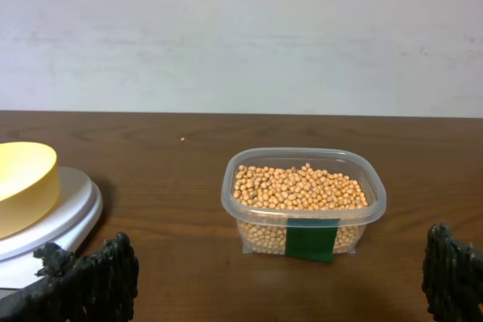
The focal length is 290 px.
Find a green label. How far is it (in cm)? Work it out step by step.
Location: (311, 239)
Opposite edges: (287, 235), (334, 241)
Size in the image = √((334 − 287)² + (241 − 235)²) = 47 px
Real size ≈ 4.4 cm
Distance = focal length × real size ÷ size in the image = 290 × 4.4 ÷ 47 = 27.1 cm
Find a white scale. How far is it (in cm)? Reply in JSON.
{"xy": [67, 215], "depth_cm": 28.7}
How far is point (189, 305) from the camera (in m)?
0.253
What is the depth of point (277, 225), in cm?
25.3
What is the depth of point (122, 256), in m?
0.089
